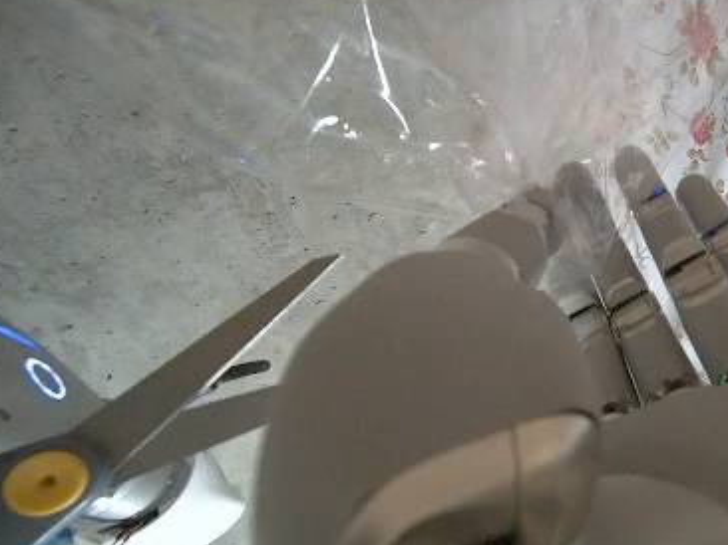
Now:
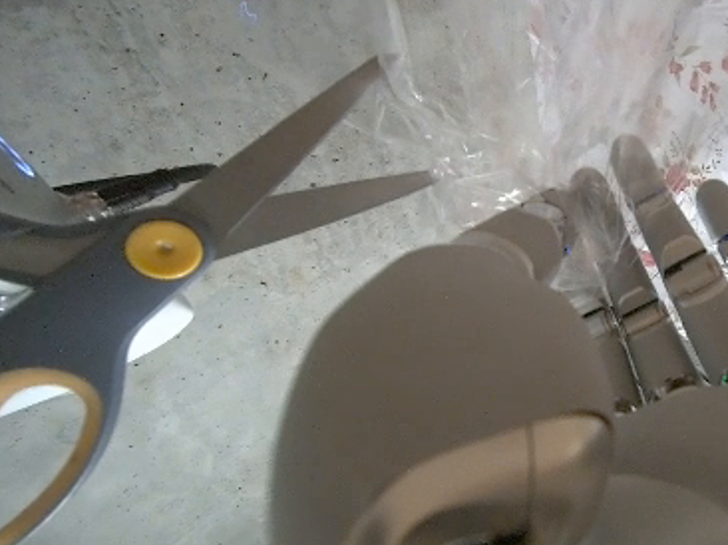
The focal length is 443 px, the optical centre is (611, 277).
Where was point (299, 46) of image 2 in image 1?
[398, 188]
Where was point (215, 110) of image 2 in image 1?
[333, 251]
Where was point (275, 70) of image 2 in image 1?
[379, 211]
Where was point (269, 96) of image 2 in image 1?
[375, 233]
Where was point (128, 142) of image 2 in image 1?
[267, 286]
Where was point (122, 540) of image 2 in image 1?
out of view
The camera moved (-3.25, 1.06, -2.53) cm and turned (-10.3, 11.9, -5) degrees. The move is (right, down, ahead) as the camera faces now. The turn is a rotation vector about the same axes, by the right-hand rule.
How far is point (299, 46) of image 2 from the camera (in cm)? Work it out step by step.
Same point in image 1: (398, 188)
Lens distortion: small, but non-square pixels can throw off triangulation
Estimated depth: about 71.3 cm
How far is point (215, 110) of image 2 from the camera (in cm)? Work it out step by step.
Same point in image 1: (333, 251)
Lens distortion: small, but non-square pixels can throw off triangulation
Estimated depth: about 66.9 cm
